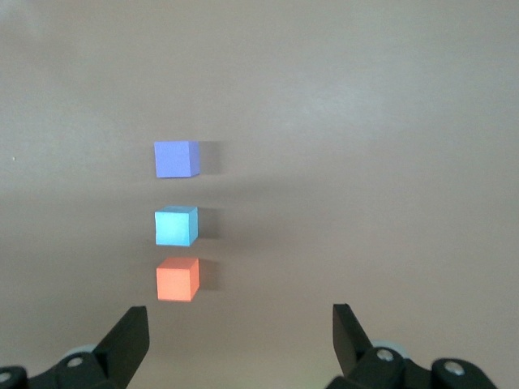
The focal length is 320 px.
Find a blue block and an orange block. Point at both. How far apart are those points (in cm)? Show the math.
Blue block: pixel (177, 157), depth ≈ 52.1 cm
Orange block: pixel (177, 273), depth ≈ 56.5 cm
Difference across the image ≈ 20.4 cm
Depth difference = 56.5 - 52.1 = 4.4 cm
Distance = √(difference across the image² + depth difference²) = √(20.4² + 4.4²) = 20.9 cm
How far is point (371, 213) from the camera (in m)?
0.575
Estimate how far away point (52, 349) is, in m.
0.688
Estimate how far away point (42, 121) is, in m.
0.593
